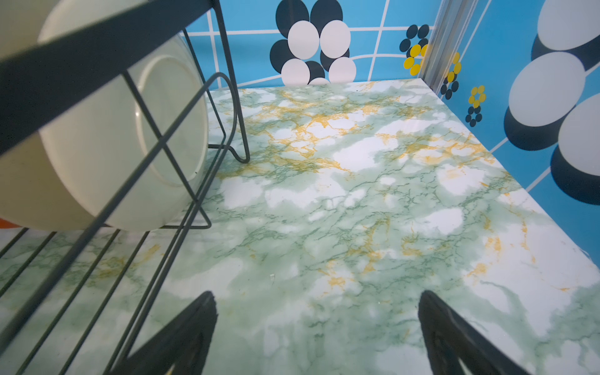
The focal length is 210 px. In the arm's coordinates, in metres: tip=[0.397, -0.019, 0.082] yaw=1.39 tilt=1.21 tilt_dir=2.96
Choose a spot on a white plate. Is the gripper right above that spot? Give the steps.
White plate: pixel (98, 139)
Spot straight below the gripper: (313, 333)
Error right in the image ~ -0.109 m
Error up in the image ~ 0.060 m
Image right, in the arm's axes = (cos(yaw), sin(yaw)) = (cos(1.39), sin(1.39)) = (0.180, 0.984)
Image up, in the arm's axes = (-sin(yaw), cos(yaw)) = (-0.984, 0.180)
Move = error right * image right + error up * image up = -0.109 * (0.180, 0.984) + 0.060 * (-0.984, 0.180) = (-0.079, -0.096) m
New position = tip + move = (0.397, -0.019) + (-0.079, -0.096) = (0.318, -0.115) m
Distance to move = sqrt((-0.079)**2 + (-0.096)**2) = 0.124 m
Lined up (within 0.02 m)? 0.124 >= 0.02, so no
